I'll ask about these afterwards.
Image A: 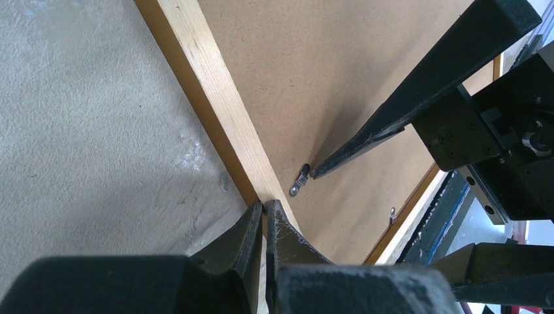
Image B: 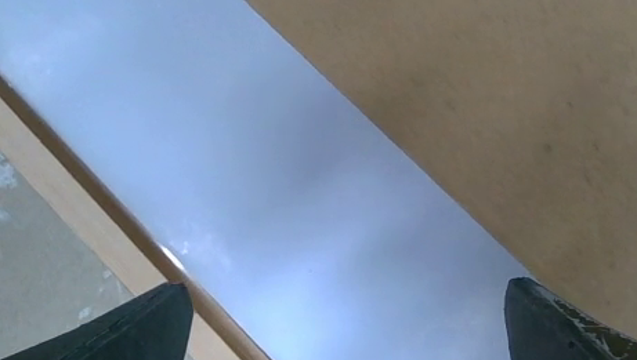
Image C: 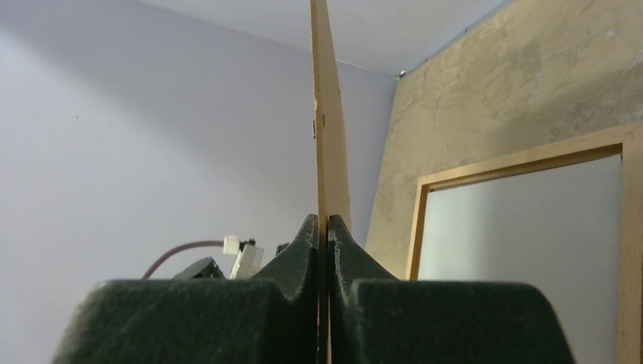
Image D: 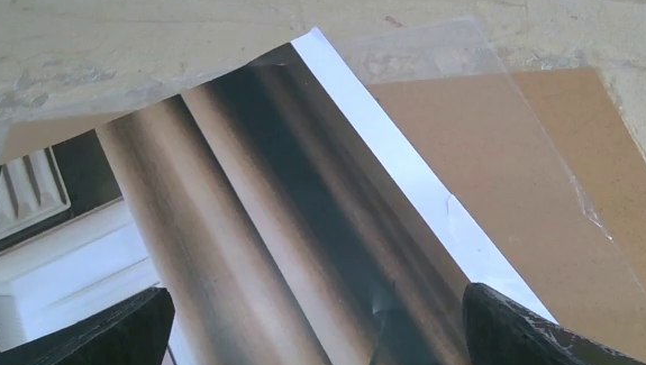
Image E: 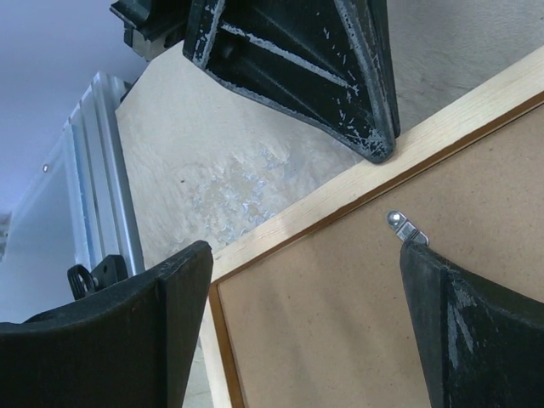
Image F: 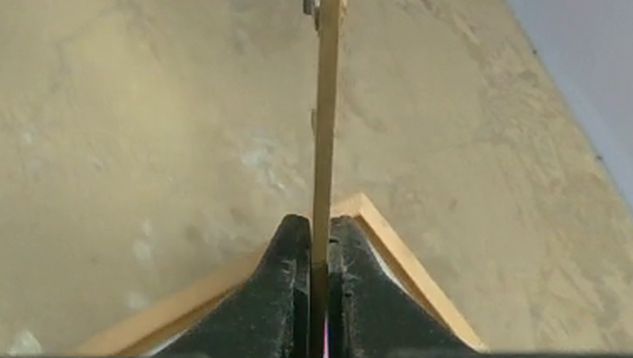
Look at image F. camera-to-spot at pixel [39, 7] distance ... 21.7 in.
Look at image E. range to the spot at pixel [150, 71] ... 13.4 in.
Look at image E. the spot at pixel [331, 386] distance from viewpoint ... 6.5 in.
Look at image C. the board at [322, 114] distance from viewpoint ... 5.3 in.
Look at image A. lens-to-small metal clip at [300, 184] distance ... 7.0 in.
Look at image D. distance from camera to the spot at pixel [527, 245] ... 7.8 in.
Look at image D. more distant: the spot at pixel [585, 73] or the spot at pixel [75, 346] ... The spot at pixel [585, 73].
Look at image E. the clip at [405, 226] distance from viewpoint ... 5.9 in.
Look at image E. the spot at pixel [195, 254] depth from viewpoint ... 5.1 in.
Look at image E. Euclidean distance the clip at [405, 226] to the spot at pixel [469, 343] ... 2.8 in.
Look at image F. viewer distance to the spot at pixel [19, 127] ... 19.3 in.
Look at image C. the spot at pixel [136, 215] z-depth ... 29.0 in.
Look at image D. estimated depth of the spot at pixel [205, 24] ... 11.5 in.
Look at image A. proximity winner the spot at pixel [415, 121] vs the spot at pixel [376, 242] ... The spot at pixel [415, 121].
